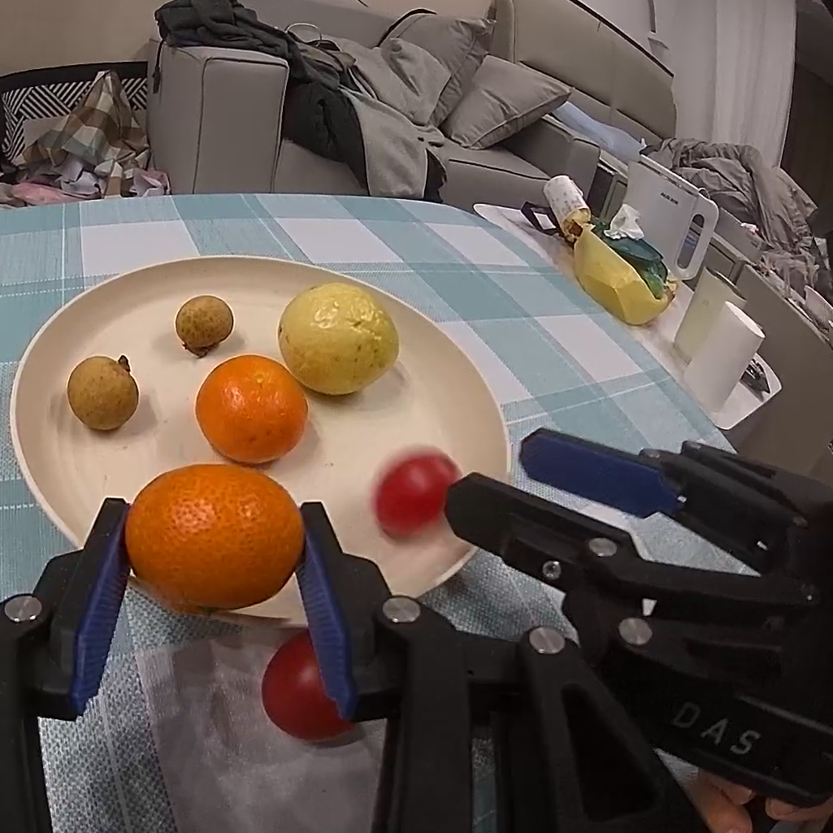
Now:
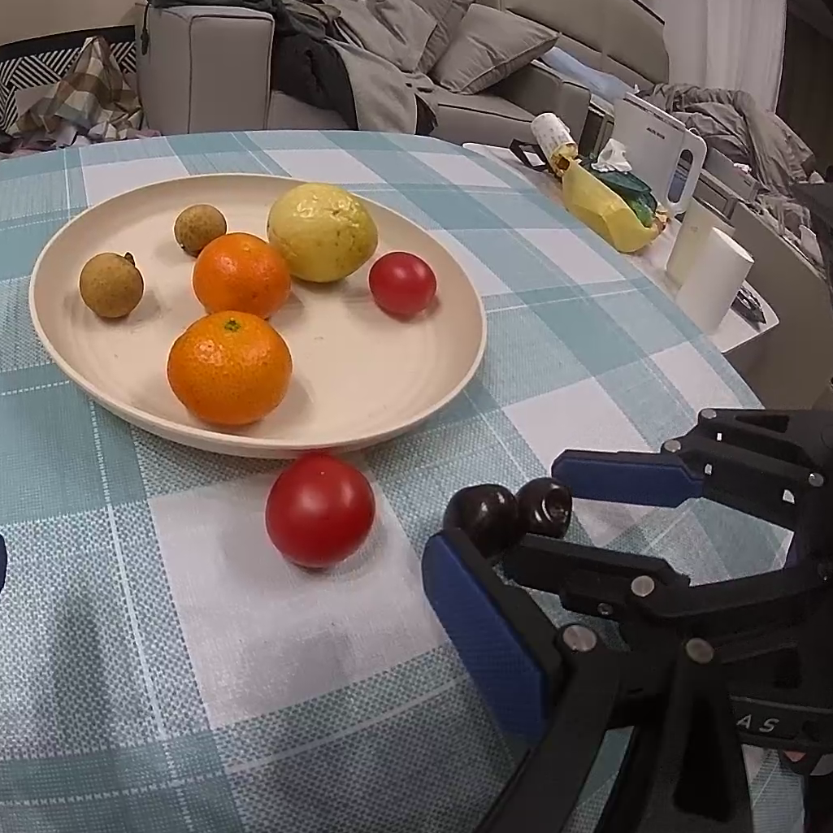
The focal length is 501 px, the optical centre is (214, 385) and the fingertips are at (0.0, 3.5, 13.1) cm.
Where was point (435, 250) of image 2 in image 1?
[458, 359]
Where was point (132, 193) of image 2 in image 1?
[131, 276]
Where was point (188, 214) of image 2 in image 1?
[192, 307]
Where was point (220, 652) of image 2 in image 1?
[206, 816]
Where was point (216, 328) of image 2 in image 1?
[205, 489]
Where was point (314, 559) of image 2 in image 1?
[307, 735]
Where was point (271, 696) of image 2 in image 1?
out of view
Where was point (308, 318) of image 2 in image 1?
[319, 441]
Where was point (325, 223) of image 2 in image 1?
[345, 335]
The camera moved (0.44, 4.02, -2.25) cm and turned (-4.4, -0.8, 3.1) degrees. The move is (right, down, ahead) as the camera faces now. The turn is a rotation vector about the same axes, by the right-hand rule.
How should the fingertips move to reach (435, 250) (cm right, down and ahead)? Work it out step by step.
Same point in image 1: (458, 359)
Lens distortion: too large to triangulate
Depth by eye ≈ 27.1 cm
Right of the camera ≈ 13.2 cm
Down from the camera ≈ -8.0 cm
Offset = (right, down, depth) - fingertips = (13.2, -8.0, 27.1) - (0.0, 3.5, 13.1) = (13.2, -11.5, 14.0) cm
If I closed now, would that point be between the fingertips? no
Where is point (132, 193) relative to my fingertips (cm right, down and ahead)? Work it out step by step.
Same point in image 1: (131, 276)
Lens distortion: too large to triangulate
Depth by eye ≈ 30.3 cm
Right of the camera ≈ -5.3 cm
Down from the camera ≈ -12.3 cm
Offset = (right, down, depth) - fingertips = (-5.3, -12.3, 30.3) - (0.0, 3.5, 13.1) = (-5.3, -15.8, 17.2) cm
If I closed now, would that point be between the fingertips? no
